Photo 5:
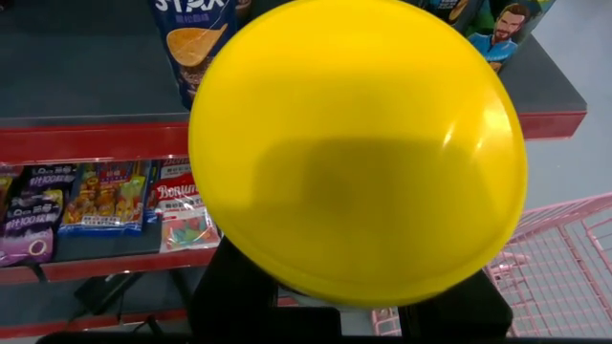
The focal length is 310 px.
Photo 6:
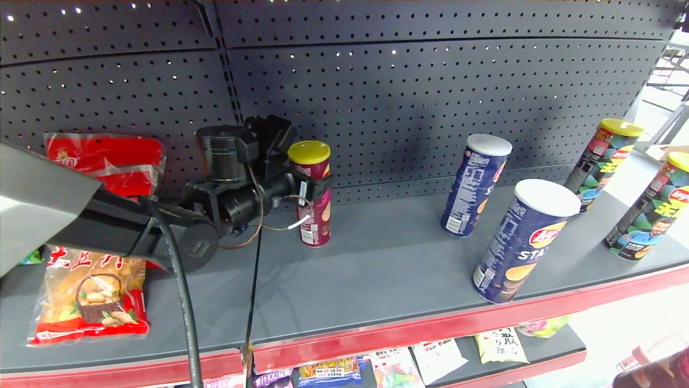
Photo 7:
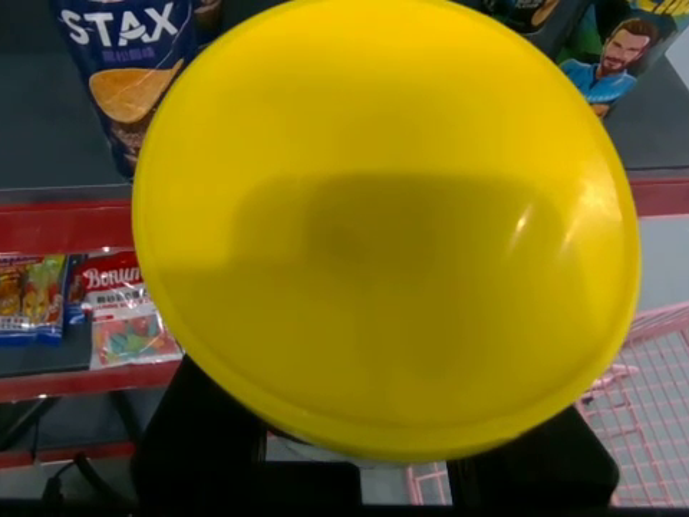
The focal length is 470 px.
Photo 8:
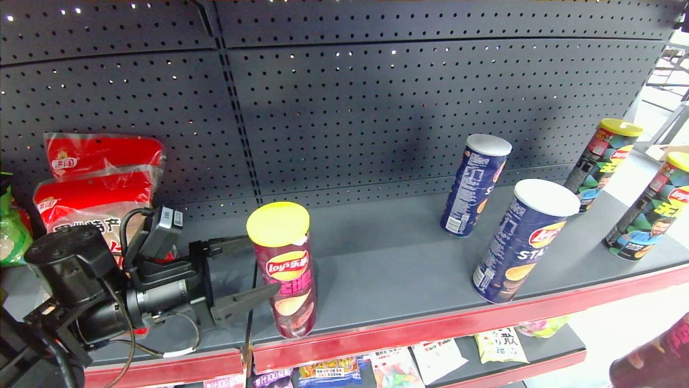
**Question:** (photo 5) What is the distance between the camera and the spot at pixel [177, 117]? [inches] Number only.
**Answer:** 13.2

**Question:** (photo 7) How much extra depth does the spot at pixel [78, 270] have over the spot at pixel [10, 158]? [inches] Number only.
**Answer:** 14.5

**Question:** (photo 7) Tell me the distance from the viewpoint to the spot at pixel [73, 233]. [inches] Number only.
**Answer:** 12.6

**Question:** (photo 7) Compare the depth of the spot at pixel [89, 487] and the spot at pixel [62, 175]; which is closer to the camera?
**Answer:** spot at pixel [62, 175]

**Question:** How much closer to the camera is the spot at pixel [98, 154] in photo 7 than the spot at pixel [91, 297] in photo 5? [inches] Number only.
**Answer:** 24.3

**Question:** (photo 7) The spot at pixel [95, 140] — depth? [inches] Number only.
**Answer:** 13.2

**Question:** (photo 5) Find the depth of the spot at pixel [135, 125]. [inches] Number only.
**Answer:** 12.9

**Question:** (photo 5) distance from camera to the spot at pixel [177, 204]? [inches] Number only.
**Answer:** 27.6

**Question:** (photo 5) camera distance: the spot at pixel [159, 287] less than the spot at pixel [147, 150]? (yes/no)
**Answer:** No.

